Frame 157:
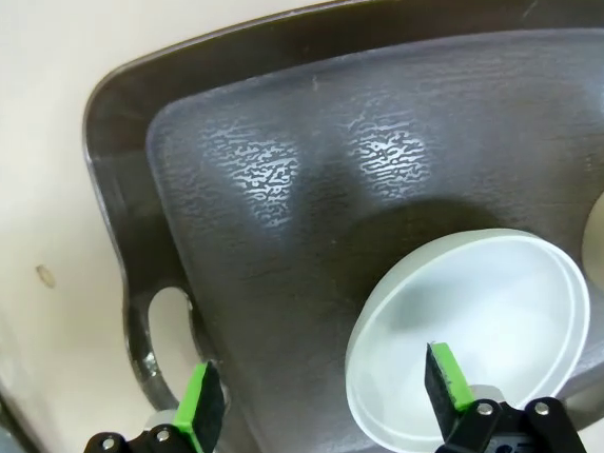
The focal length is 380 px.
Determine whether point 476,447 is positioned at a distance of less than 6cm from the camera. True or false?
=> false
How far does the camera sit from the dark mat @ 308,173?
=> 16.6cm
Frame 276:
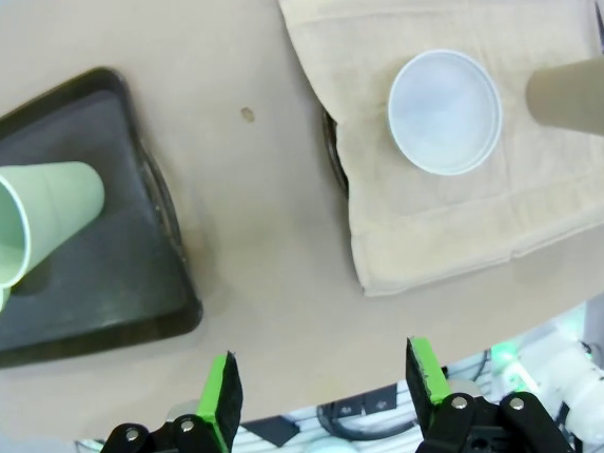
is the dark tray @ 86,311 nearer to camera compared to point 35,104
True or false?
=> false
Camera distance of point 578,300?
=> 43.8cm
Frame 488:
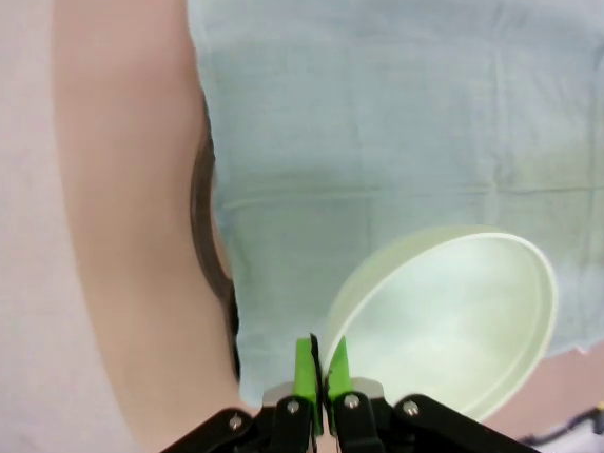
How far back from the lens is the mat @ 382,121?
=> 25.9cm
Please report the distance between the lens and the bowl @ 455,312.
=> 17.9cm
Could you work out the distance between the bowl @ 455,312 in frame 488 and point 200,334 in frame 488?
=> 18.8cm
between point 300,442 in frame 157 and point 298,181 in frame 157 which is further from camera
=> point 300,442 in frame 157
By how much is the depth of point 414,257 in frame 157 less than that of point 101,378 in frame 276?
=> 24.1cm
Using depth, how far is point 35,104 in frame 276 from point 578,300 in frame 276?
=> 71.4cm
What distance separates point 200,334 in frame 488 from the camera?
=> 27.8cm
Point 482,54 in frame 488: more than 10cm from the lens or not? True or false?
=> true
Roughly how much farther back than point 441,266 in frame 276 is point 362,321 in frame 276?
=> 7.5cm
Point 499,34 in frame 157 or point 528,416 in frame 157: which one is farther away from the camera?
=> point 499,34 in frame 157
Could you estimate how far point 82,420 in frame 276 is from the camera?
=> 41.6cm
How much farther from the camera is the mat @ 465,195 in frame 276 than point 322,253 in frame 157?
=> 19.6cm
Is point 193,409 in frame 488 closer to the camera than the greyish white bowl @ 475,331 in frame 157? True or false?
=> false
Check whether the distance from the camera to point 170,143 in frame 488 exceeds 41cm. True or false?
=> false
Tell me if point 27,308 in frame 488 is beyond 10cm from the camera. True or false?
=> true
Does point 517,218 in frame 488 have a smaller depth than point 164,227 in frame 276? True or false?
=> true
